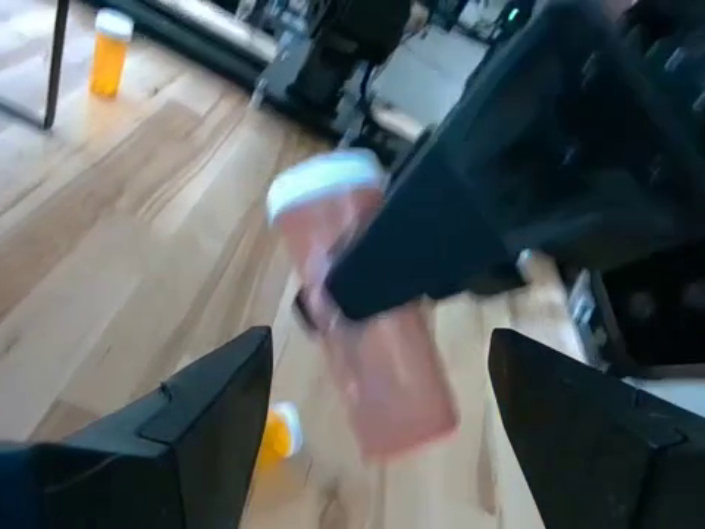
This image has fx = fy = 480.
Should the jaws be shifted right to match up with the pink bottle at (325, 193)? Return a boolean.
False
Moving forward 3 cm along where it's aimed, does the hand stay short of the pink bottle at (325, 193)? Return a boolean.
False
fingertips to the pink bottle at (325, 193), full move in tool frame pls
Left 1.5 cm / up 3.4 cm / forward 1.2 cm
